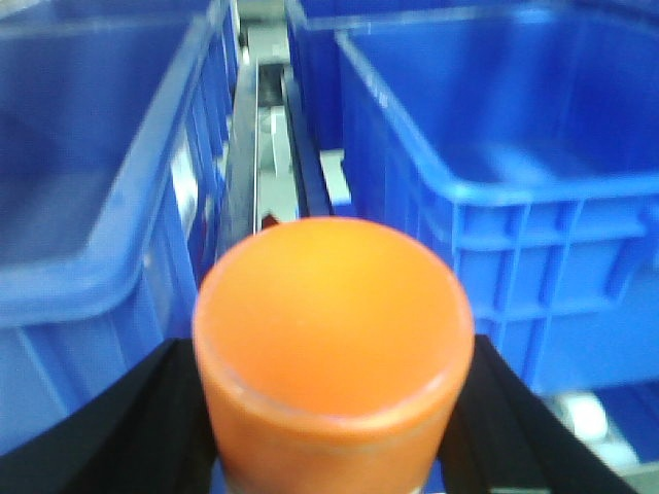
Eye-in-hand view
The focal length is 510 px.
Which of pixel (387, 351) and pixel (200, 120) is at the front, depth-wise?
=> Pixel (387, 351)
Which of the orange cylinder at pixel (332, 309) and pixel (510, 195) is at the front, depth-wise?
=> The orange cylinder at pixel (332, 309)
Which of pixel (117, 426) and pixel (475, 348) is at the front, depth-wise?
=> Pixel (117, 426)
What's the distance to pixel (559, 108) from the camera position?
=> 25.9 in
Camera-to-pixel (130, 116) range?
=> 23.8 in
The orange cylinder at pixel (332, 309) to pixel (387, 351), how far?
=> 0.5 in
